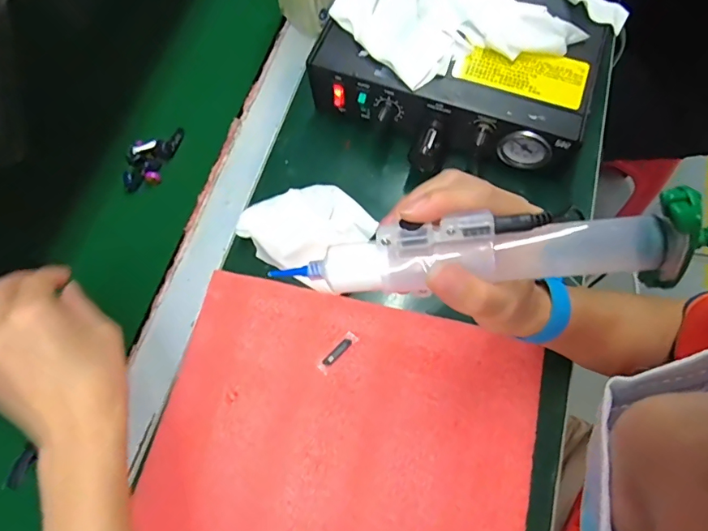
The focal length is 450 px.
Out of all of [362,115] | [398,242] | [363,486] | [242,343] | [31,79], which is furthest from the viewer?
[31,79]

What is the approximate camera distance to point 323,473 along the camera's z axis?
319 mm

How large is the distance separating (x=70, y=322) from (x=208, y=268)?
0.395 feet

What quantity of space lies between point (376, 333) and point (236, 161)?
21.0 centimetres

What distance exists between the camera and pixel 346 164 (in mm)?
420

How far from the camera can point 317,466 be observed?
0.321 metres

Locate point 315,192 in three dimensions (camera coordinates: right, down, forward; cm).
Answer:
(-3.2, -6.2, 39.3)

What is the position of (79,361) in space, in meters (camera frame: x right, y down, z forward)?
(-0.157, 0.055, 0.272)

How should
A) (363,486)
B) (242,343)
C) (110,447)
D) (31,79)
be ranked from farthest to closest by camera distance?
(31,79) > (242,343) > (363,486) > (110,447)

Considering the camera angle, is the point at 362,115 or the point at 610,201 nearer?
the point at 362,115

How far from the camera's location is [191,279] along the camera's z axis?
387 mm

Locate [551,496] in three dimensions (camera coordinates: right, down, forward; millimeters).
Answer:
(141, 165, 309)

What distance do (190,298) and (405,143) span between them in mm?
228

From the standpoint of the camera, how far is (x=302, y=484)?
0.317 m

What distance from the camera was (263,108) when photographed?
445 mm

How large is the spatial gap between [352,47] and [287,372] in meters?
0.272

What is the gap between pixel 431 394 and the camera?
332mm

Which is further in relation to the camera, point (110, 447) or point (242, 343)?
point (242, 343)

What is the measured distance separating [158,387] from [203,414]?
5.1 cm

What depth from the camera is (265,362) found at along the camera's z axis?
34.9 cm

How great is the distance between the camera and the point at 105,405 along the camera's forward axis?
27.1 cm

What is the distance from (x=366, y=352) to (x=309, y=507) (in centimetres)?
11.3

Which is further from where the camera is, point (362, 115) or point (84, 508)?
point (362, 115)
